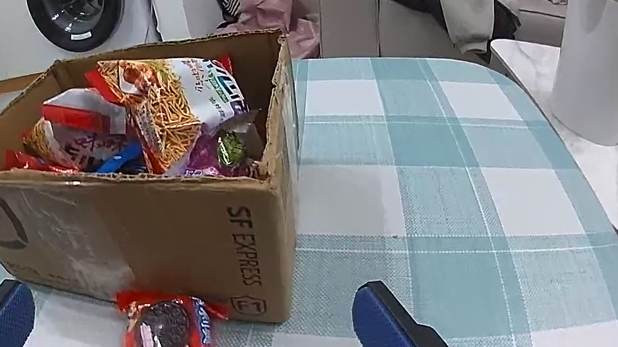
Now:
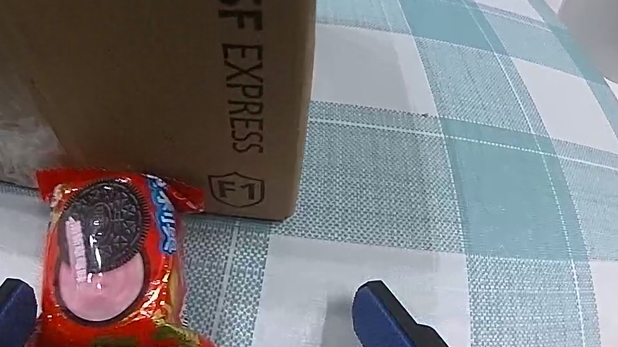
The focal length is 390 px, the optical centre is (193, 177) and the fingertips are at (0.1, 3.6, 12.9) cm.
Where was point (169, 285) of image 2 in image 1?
out of view
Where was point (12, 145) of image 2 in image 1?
[98, 274]
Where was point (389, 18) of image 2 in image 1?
[378, 150]
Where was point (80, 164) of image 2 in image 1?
[147, 287]
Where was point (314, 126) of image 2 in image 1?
[308, 254]
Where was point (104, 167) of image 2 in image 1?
[163, 291]
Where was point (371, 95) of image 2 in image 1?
[353, 223]
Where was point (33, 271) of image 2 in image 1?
out of view
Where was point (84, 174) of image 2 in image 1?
[151, 295]
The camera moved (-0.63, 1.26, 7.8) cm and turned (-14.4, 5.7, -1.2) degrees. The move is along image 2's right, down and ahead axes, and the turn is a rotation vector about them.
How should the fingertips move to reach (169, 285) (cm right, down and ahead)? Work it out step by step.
In image 1: out of view, so can't triangulate
Depth by eye ≈ 11.0 cm
Right of the camera = (x − centre x) × depth / focal length = (169 − 193) × 11.0 / 390 = -0.7 cm
Down from the camera = (y − centre y) × depth / focal length = (285 − 177) × 11.0 / 390 = 3.0 cm
Offset = (right, down, depth) − fingertips = (-0.7, 3.0, 11.0) − (0.1, 3.6, 12.9) = (-0.8, -0.6, -1.9) cm
Between the fingers? yes
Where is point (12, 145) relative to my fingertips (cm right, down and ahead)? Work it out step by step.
In image 1: (98, 274)
Lens distortion: too large to triangulate
Depth by eye ≈ 14.1 cm
Right of the camera ≈ -7.1 cm
Down from the camera ≈ -1.3 cm
Offset = (right, down, depth) − fingertips = (-7.1, -1.3, 14.1) − (0.1, 3.6, 12.9) = (-7.2, -4.9, 1.2) cm
Between the fingers? no
